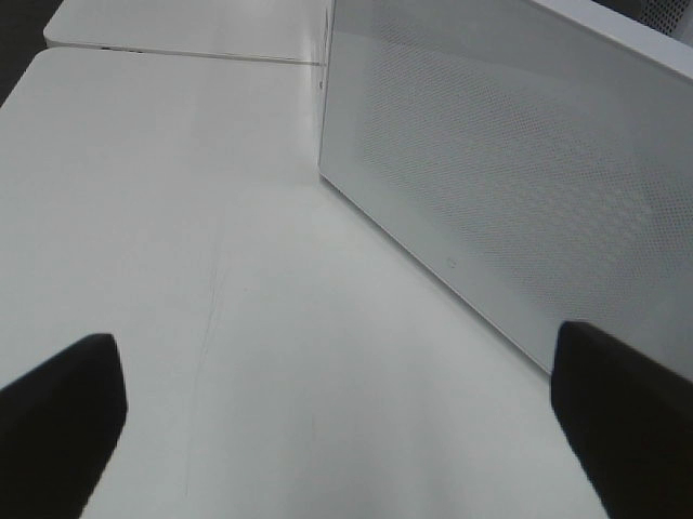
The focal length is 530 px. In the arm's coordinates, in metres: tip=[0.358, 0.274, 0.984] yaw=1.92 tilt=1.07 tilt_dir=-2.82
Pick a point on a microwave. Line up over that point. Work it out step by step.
Microwave: pixel (509, 161)
Where the gripper would land: below the picture
Error right in the picture ≈ 0.119 m
Error up in the picture ≈ 0.211 m
Picture right, in the arm's axes = (cos(yaw), sin(yaw)) = (cos(1.92), sin(1.92)) = (-0.342, 0.940)
Picture up, in the arm's axes = (-sin(yaw), cos(yaw)) = (-0.940, -0.342)
Move = error right * picture right + error up * picture up = 0.119 * (-0.342, 0.940) + 0.211 * (-0.940, -0.342) = (-0.239, 0.040) m
Target = tip + move = (0.358, 0.274) + (-0.239, 0.040) = (0.119, 0.314) m
Distance to move = sqrt((-0.239)^2 + 0.040^2) = 0.242 m
Lined up before the move (within 0.02 m)? 0.242 >= 0.02, so no
